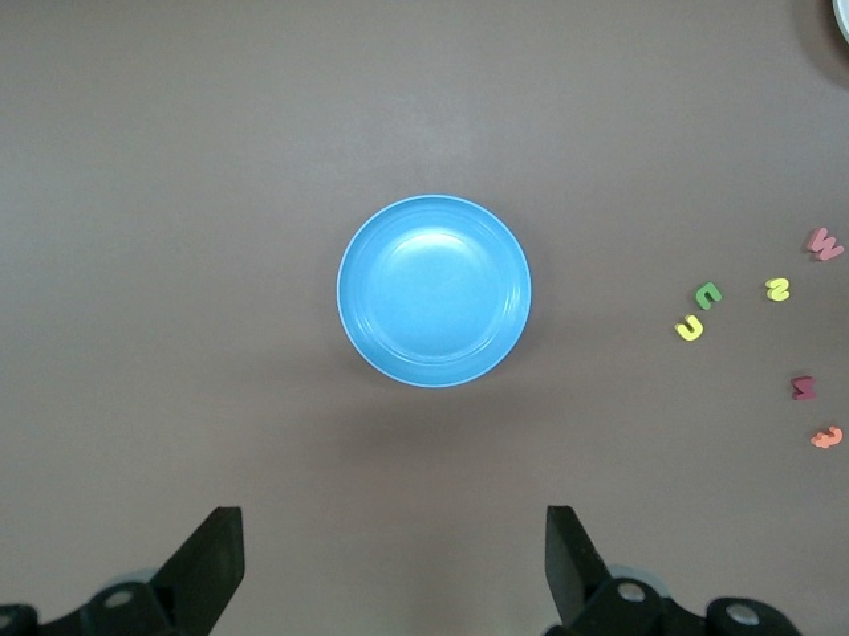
**How far off is the blue plate @ [434, 277] from whoever took this picture in centimeters? Return JSON.**
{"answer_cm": 53.8}

**For a two-finger grasp, how wide is the blue plate @ [434, 277] in centimeters? Return JSON.**
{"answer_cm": 19.7}

